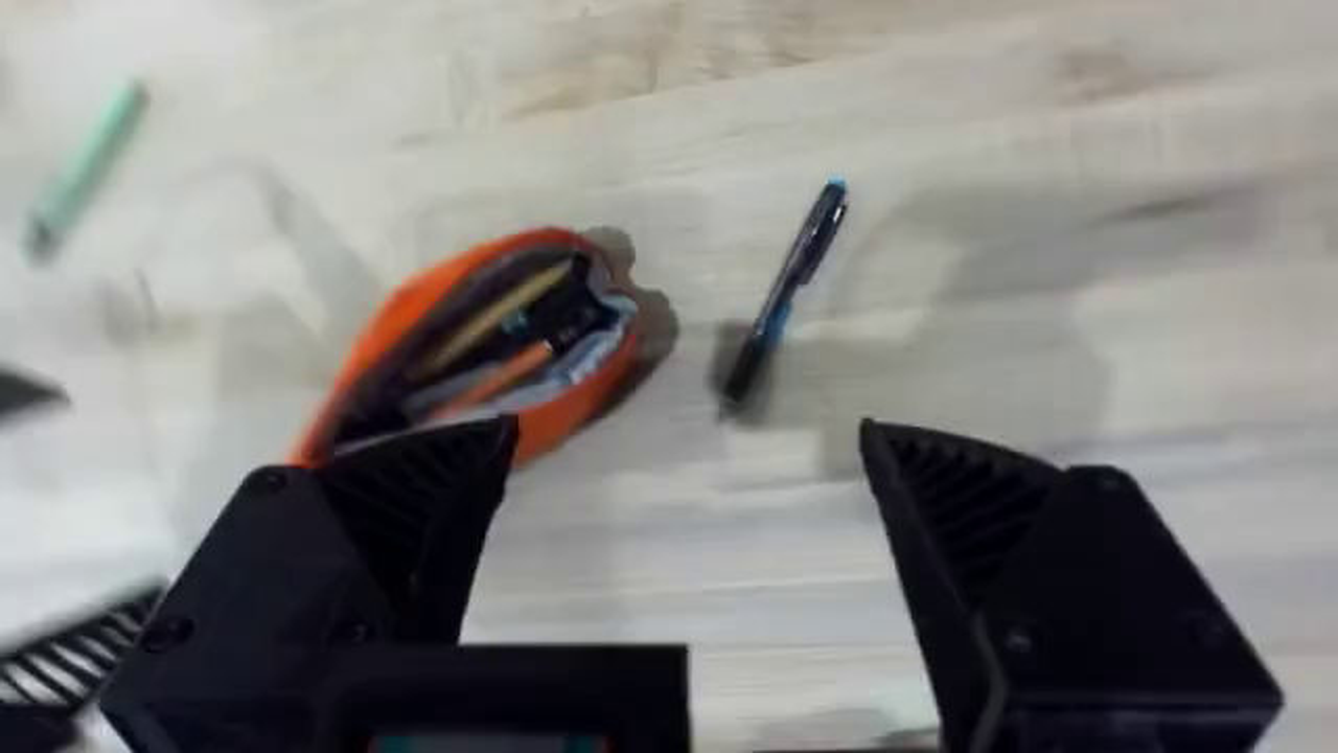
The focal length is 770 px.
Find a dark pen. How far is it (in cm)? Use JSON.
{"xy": [820, 229], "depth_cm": 40.2}
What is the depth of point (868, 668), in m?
0.430
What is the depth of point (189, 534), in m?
0.521
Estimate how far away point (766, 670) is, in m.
0.443
